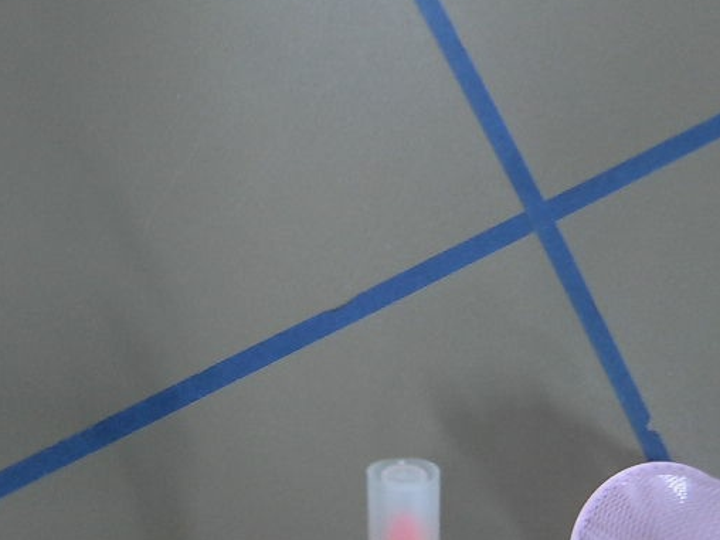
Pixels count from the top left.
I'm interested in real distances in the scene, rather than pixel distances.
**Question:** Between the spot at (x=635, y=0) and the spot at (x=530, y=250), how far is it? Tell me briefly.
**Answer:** Roughly 4.9 inches.

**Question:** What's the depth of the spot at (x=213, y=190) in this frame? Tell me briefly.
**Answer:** I'd say 11.0 inches.

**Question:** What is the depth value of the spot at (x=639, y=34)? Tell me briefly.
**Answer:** It's 11.9 inches away.

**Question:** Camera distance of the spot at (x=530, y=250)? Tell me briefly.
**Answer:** Somewhere near 11.4 inches.

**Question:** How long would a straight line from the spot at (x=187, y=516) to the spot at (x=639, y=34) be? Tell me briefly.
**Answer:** My estimate is 11.4 inches.

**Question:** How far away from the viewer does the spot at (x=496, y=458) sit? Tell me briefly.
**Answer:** 11.0 inches, roughly.

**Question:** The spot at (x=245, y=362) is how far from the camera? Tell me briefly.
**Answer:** Roughly 10.8 inches.

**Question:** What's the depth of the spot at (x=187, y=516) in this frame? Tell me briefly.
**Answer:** Depth: 10.5 inches.

